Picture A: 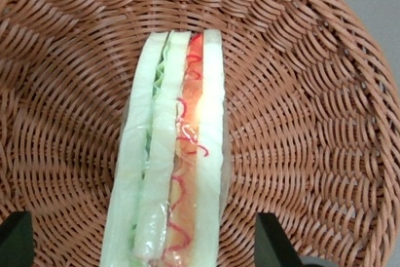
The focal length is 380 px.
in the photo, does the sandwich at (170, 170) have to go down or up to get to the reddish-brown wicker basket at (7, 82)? up
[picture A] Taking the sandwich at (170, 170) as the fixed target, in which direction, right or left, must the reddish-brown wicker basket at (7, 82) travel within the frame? right
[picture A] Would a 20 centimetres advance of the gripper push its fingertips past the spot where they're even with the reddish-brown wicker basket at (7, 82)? yes
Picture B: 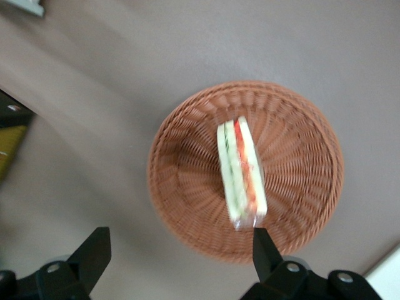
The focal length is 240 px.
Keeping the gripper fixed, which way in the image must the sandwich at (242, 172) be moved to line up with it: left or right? left
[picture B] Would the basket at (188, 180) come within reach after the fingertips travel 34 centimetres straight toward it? yes
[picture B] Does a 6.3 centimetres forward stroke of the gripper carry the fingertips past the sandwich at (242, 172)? no
